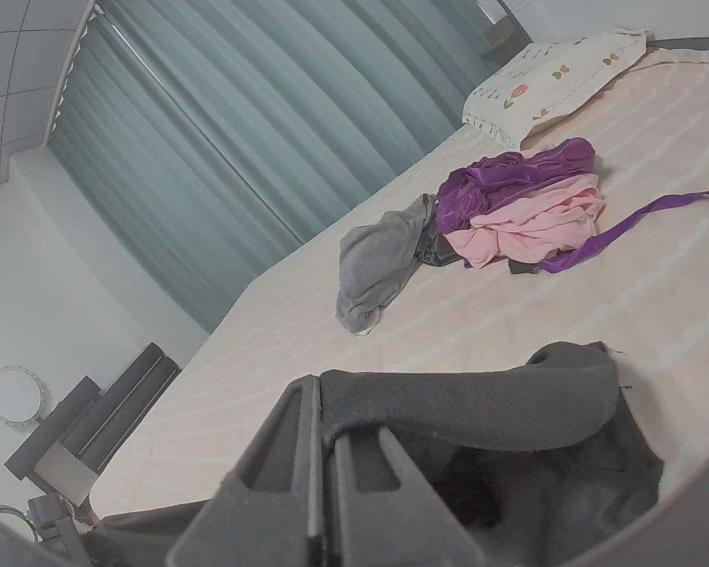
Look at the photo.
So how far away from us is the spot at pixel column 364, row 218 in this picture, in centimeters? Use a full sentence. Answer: Looking through the camera, the spot at pixel column 364, row 218 is about 111.0 centimeters away.
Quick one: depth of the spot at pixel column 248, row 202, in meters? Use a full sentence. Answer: Measured from the camera, the spot at pixel column 248, row 202 is 1.820 meters away.
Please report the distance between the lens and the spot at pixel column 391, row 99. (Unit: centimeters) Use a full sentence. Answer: The spot at pixel column 391, row 99 is at a depth of 134.2 centimeters.
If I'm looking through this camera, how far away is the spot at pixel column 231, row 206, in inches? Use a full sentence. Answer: The distance between the lens and the spot at pixel column 231, row 206 is 73.1 inches.
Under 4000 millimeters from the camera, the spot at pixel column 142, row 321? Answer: Yep.
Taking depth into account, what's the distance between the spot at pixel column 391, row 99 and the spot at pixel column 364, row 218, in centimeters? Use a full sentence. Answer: The direct distance between the spot at pixel column 391, row 99 and the spot at pixel column 364, row 218 works out to 76.1 centimeters.
